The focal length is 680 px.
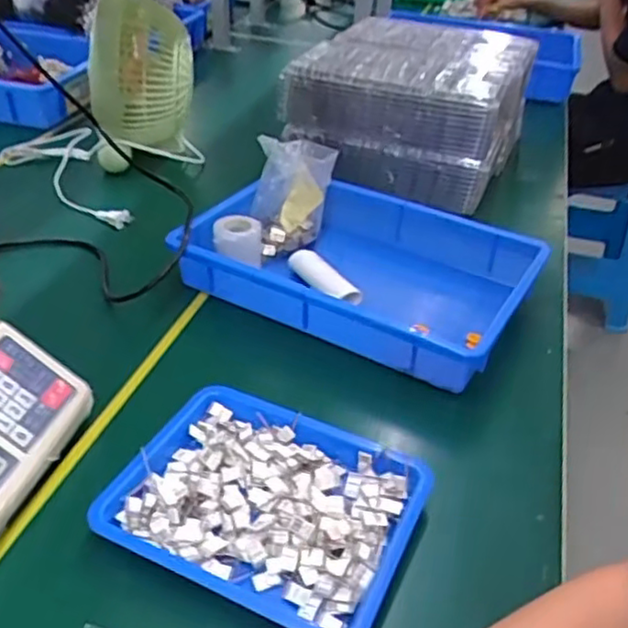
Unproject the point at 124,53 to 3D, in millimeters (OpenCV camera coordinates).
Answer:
(-263, -360, 940)

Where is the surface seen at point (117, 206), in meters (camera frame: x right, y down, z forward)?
(-0.256, -0.140, 0.885)

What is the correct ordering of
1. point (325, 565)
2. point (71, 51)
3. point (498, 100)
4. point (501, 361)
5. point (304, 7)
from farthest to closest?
1. point (304, 7)
2. point (71, 51)
3. point (498, 100)
4. point (501, 361)
5. point (325, 565)

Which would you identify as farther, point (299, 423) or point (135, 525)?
point (299, 423)

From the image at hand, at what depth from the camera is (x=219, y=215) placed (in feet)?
2.622

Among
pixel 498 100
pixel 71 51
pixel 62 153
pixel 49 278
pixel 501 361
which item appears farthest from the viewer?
pixel 71 51

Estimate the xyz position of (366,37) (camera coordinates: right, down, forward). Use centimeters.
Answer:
(8.0, -42.5, 104.5)

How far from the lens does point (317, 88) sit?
92.6 cm

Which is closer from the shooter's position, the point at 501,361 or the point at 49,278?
the point at 501,361

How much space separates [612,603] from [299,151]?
1.967 ft

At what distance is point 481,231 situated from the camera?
78.5 cm

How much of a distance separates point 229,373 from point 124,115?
1.595 feet

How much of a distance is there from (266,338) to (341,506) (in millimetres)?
240

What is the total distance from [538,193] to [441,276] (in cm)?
36.0

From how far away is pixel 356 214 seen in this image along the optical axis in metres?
0.858

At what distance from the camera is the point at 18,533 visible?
1.623 feet

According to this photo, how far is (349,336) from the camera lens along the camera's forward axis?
67.1 centimetres

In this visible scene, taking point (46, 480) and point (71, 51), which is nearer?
point (46, 480)

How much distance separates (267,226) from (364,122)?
21.8 cm

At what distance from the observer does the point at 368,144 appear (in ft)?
3.080

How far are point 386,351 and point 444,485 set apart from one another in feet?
0.459

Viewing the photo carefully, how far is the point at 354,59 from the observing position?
97.3cm

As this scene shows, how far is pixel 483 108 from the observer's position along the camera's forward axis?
87.2 cm
